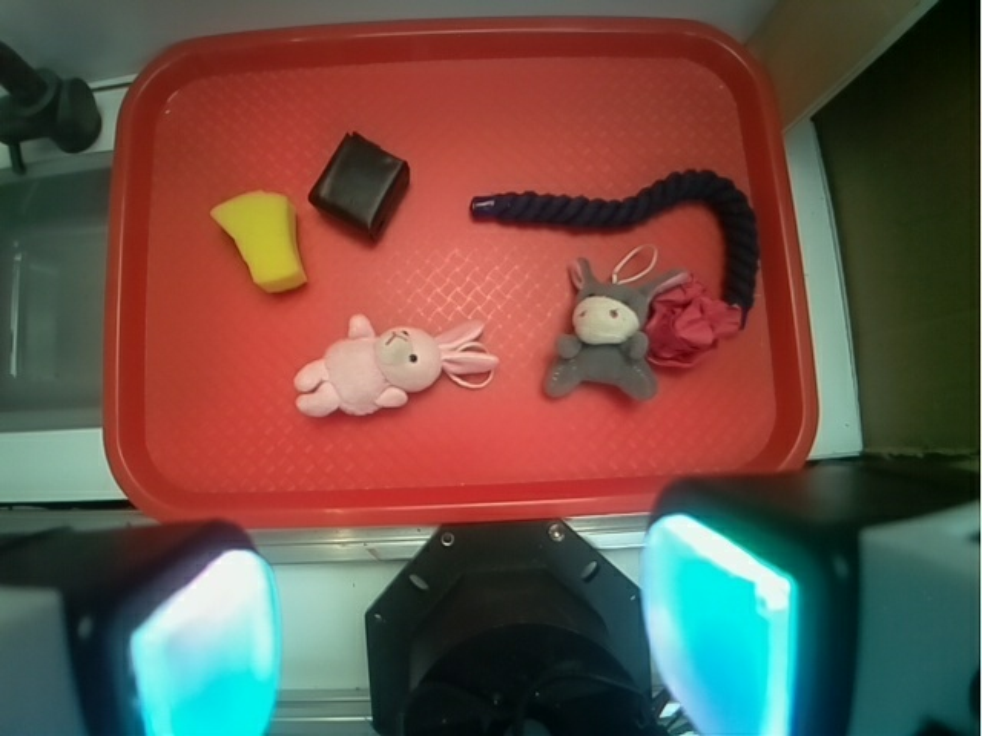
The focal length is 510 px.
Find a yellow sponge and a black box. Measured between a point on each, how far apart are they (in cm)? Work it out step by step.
Yellow sponge: at (263, 241), depth: about 27.3 cm
Black box: at (358, 184), depth: about 28.1 cm
Difference across the image: about 6.1 cm
Depth difference = 28.1 - 27.3 = 0.8 cm
Total distance = sqrt(difference across the image^2 + depth difference^2) = sqrt(6.1^2 + 0.8^2) = 6.2 cm
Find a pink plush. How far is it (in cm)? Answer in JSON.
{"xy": [376, 368], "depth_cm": 26.3}
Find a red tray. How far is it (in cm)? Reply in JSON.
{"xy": [462, 488], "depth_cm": 28.6}
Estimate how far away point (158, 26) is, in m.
0.289
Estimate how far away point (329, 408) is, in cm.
26.6
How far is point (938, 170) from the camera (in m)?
0.237
